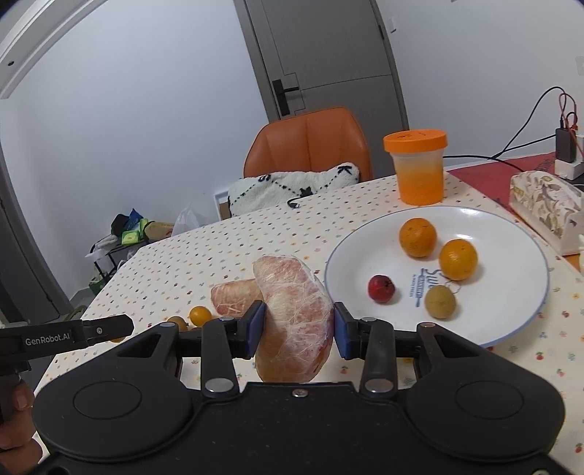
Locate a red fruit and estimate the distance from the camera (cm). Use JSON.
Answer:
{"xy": [381, 288], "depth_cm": 22.4}

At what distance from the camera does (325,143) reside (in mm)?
907

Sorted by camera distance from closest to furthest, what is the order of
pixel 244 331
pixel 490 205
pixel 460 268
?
pixel 244 331 → pixel 460 268 → pixel 490 205

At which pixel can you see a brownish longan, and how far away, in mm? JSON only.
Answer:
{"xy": [440, 302], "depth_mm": 188}

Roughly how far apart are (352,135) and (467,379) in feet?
2.838

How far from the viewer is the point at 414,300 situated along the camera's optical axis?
0.734 ft

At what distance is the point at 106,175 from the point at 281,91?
55.25 inches

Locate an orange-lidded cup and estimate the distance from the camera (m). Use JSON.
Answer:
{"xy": [419, 166], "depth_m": 0.361}

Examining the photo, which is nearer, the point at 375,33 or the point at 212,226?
the point at 212,226

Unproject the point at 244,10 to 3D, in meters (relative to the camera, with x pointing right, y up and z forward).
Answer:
(-0.340, 1.417, 1.205)

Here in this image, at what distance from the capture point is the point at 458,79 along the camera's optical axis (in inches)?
34.40

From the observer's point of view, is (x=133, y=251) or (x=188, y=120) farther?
(x=133, y=251)

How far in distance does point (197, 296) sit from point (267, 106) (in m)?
1.478

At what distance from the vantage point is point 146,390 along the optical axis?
49 millimetres

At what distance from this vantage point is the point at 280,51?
1356mm

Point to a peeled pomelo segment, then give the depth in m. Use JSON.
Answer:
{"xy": [294, 314], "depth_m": 0.125}

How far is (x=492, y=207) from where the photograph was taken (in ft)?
1.017

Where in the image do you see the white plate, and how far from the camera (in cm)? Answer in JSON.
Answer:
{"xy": [492, 329], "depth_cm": 15.4}

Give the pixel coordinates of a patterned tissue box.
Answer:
[548, 208]

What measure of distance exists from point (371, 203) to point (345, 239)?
18.6 cm

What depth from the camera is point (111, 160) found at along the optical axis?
158.1 cm

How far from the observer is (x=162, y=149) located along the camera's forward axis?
5.216ft

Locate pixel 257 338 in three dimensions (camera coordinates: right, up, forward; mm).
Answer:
(-18, -41, 111)
